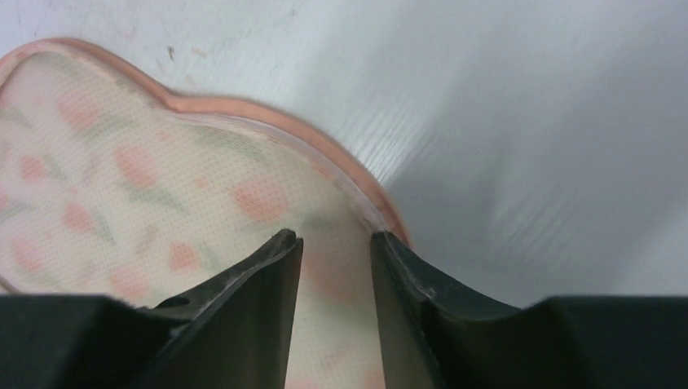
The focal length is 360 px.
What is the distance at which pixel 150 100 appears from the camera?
0.176m

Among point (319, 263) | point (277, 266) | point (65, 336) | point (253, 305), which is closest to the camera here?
point (65, 336)

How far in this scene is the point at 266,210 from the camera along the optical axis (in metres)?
0.166

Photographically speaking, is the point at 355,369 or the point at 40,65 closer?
the point at 355,369

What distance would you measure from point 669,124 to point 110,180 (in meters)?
0.248

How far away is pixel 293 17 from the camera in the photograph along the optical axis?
0.152m

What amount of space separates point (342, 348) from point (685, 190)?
0.470ft

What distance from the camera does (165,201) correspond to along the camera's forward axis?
0.181 meters

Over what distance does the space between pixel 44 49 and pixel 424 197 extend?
22.3 cm

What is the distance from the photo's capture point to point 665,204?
4.73 inches

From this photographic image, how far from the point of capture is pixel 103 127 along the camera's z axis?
187mm

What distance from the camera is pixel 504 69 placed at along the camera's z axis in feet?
0.427

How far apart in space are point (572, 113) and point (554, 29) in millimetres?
30

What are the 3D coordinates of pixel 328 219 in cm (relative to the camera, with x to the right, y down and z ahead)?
(-0.7, 1.1, 15.7)

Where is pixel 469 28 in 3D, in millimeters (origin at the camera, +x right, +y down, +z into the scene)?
(47, -62, 132)

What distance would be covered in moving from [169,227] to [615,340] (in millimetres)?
190

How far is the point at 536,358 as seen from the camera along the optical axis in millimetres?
33

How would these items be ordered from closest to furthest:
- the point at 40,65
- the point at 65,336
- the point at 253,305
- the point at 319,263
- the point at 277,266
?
1. the point at 65,336
2. the point at 253,305
3. the point at 277,266
4. the point at 319,263
5. the point at 40,65

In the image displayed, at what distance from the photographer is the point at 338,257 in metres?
0.157

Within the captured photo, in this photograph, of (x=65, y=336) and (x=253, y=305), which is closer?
(x=65, y=336)

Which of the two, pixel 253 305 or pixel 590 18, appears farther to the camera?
pixel 590 18

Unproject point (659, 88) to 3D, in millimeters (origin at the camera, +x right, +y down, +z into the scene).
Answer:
(105, -35, 117)
